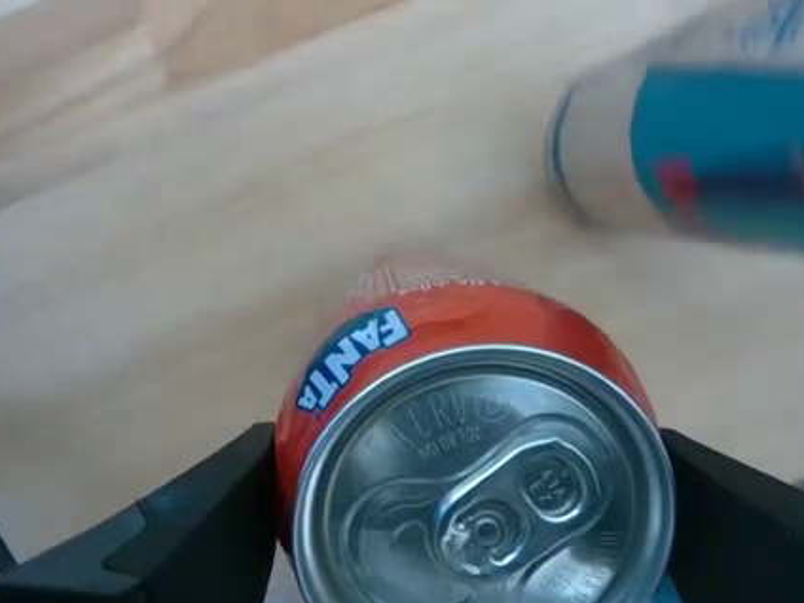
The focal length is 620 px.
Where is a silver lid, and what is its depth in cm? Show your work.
Location: (486, 509)
Edges: (296, 513), (672, 513)
Span in pixels = 672 - 296 = 376 px
True span ~ 5.2 cm
Distance from the camera = focal length * true span / span in pixels = 620 * 5.2 / 376 = 8.6 cm
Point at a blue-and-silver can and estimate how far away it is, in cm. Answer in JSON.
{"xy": [797, 129], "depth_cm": 8.9}
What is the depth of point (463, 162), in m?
0.190
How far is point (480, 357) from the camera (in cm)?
8.2
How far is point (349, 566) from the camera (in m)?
0.085
